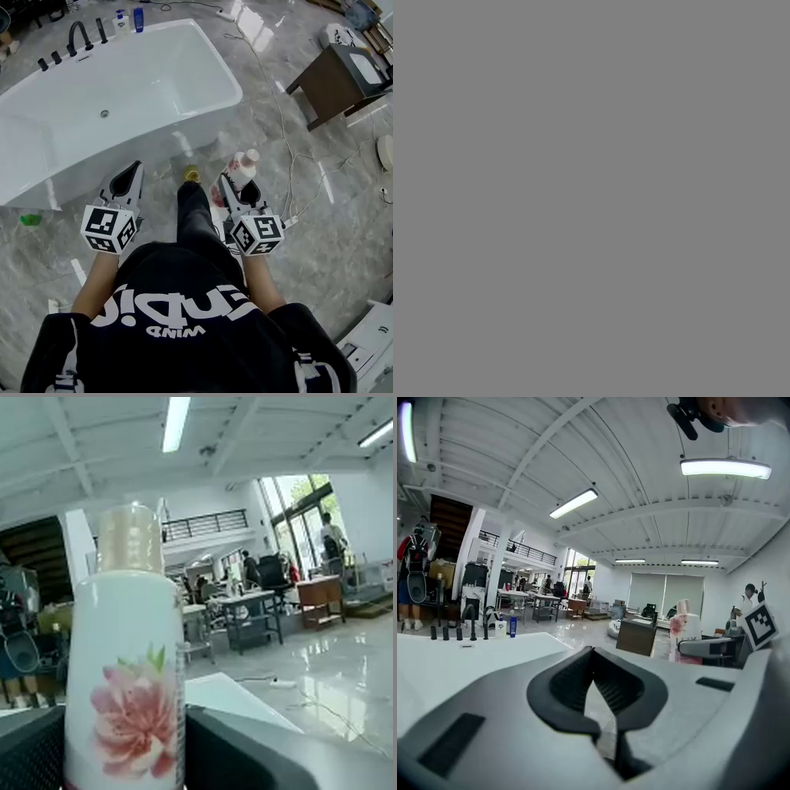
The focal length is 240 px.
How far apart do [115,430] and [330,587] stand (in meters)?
3.811

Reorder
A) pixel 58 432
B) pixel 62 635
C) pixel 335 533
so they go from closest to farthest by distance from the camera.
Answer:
pixel 58 432 → pixel 62 635 → pixel 335 533

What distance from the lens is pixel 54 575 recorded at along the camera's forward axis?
147.08 inches

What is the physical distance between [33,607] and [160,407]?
10.655 feet

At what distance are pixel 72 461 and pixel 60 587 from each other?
99.18 inches

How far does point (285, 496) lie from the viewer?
17.291ft

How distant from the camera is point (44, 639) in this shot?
2.738 m

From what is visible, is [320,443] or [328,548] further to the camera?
[328,548]

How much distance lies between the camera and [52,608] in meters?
2.954

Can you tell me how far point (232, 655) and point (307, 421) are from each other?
134.89 inches

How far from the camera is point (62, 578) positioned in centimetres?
380.0

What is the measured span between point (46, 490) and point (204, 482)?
7.923 ft

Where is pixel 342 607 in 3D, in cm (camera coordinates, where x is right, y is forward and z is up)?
(245.2, 390.9, -23.1)

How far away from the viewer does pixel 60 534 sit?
3.514 metres

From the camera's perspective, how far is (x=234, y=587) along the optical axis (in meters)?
4.277

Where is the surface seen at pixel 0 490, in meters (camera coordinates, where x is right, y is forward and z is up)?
(-2.476, 2.214, 1.380)

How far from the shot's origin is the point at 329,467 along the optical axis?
4.070 metres

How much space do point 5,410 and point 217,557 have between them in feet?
17.528

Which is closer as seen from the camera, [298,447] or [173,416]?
[173,416]

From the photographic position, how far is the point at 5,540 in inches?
123.03

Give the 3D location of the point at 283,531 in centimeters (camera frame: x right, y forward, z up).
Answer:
(203.4, 543.4, 138.8)

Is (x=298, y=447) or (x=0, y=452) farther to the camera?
(x=298, y=447)

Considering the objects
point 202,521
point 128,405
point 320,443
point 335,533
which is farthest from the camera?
point 202,521
